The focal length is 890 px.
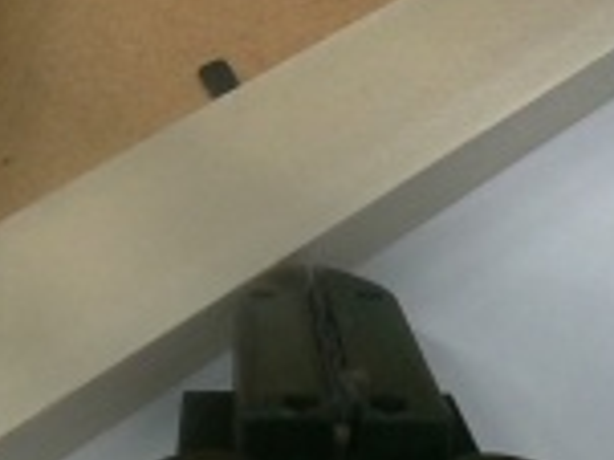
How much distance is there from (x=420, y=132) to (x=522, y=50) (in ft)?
0.08

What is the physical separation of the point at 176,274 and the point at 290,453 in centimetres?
4.5

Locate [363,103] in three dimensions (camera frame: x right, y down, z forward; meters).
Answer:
(0.008, -0.019, 0.140)

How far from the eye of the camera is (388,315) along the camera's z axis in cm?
9.7

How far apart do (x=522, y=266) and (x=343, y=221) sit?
0.04 metres

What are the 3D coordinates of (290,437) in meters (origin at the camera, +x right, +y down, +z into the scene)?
(-0.002, 0.019, 0.078)

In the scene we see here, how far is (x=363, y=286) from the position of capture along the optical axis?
0.11 metres

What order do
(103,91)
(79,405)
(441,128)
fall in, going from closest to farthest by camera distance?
(79,405)
(441,128)
(103,91)

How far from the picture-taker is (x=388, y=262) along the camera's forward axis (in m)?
0.15

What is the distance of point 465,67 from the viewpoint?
146 mm

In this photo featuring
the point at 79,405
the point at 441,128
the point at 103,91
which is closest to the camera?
the point at 79,405

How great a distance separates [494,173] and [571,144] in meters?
0.02

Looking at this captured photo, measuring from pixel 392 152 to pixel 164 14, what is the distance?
0.07 metres

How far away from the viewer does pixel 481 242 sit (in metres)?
0.15

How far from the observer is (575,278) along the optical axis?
0.508 ft

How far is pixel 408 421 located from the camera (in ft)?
0.26

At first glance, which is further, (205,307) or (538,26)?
(538,26)

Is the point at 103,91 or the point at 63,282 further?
the point at 103,91

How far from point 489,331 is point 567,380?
1.6cm

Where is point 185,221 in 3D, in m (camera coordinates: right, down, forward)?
(-0.017, -0.001, 0.125)

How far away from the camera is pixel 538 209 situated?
0.520 ft

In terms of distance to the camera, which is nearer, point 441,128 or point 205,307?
point 205,307

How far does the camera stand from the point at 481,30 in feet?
0.50
